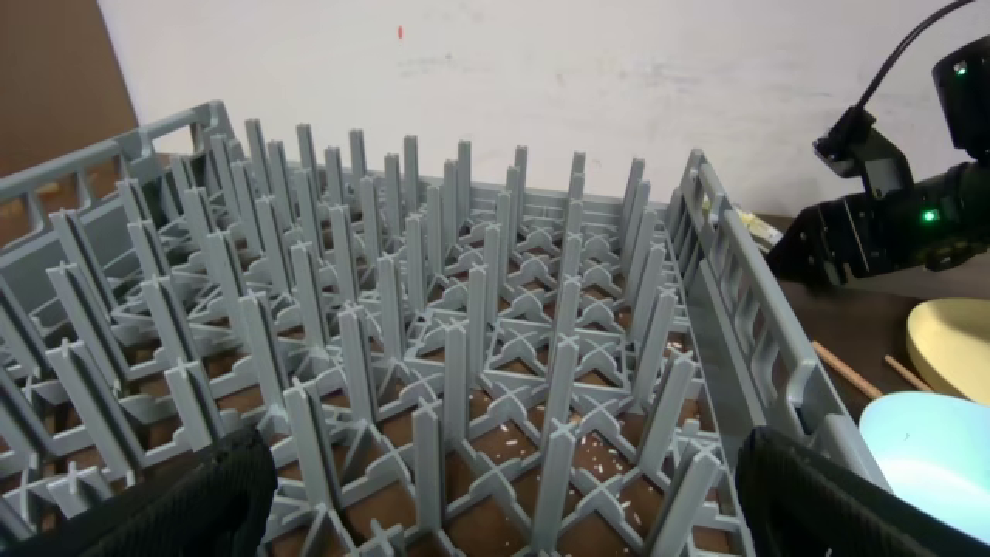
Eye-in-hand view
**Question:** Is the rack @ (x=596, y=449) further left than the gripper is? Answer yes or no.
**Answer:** No.

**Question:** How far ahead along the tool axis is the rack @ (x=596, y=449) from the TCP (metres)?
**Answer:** 0.144

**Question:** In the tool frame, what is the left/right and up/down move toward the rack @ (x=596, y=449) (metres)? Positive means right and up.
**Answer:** [0.056, -0.141]

